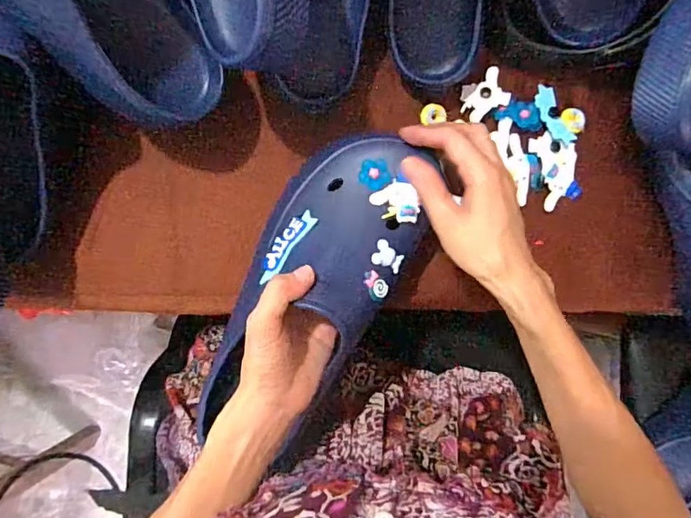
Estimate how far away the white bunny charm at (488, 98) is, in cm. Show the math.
Opposite edges: (460, 113), (501, 87)
Real size ≈ 4.5 cm
Size in the image = √((501 - 460)² + (113 - 87)²) = 49 px
Focal length ≈ 510 px
Distance = focal length × real size / size in the image = 510 × 4.5 / 49 = 46.8 cm
